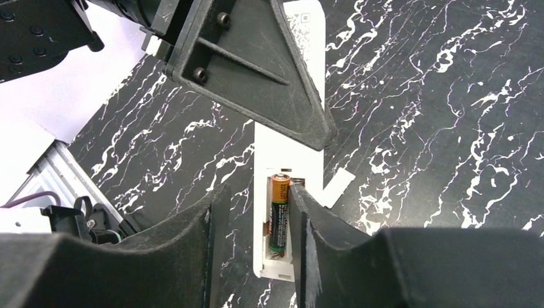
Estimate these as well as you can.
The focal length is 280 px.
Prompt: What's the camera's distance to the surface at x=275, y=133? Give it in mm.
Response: I'd estimate 146 mm.

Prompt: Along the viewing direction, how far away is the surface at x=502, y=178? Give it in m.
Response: 0.356 m.

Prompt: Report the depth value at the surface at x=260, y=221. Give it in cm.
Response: It's roughly 15.0 cm from the lens.

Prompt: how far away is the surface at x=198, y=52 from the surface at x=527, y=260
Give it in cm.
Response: ~13.9 cm

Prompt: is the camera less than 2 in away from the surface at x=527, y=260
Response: yes

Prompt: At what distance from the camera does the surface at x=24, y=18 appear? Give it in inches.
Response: The camera is 6.1 in from the surface at x=24, y=18.

